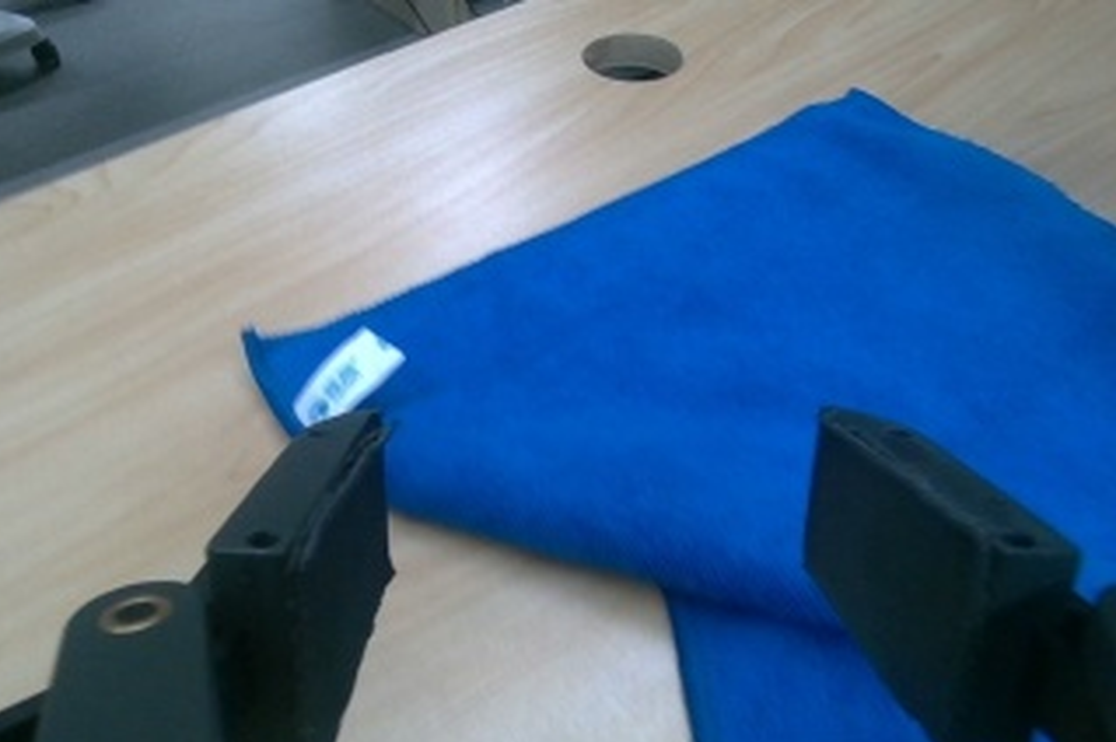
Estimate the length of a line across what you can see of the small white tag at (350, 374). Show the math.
Physical size ≈ 3.5 cm
Endpoints: (301, 424), (385, 340)
Size in pixels = √((385 - 301)² + (424 - 340)²) = 119 px
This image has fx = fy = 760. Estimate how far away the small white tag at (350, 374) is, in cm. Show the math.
Depth = focal length · physical size / size in pixels = 760 · 3.5 / 119 = 22.4 cm
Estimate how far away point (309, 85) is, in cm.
35.9
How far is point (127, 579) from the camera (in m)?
0.20
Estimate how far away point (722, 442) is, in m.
0.22
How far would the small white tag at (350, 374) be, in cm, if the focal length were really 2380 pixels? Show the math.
Depth = focal length · physical size / size in pixels = 2380 · 3.5 / 119 = 70.0 cm
